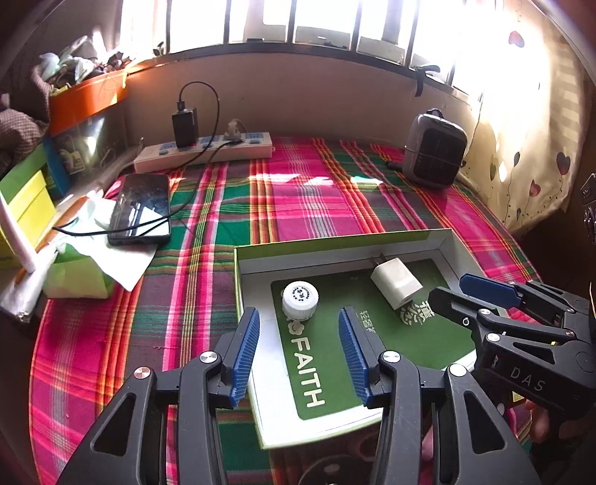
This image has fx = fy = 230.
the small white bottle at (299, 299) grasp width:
3.0cm
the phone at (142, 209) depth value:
22.3cm
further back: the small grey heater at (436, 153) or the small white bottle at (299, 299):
The small grey heater
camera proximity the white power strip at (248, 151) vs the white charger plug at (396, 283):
The white charger plug
